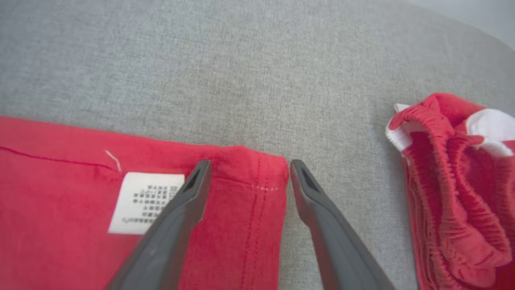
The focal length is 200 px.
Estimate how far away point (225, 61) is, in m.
0.129
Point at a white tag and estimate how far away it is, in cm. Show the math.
Location: (149, 189)
Edges: (138, 234), (155, 173)
Span in the image = sqrt((155 - 138)^2 + (234 - 173)^2) = 63 px
Real span: about 2.9 cm
Depth = focal length * real span / span in the image = 200 * 2.9 / 63 = 9.2 cm
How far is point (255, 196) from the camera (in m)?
0.106
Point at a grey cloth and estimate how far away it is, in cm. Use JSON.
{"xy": [278, 77], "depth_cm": 13.4}
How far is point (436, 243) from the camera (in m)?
0.103
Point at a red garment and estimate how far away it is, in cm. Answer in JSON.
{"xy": [61, 177], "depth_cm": 9.4}
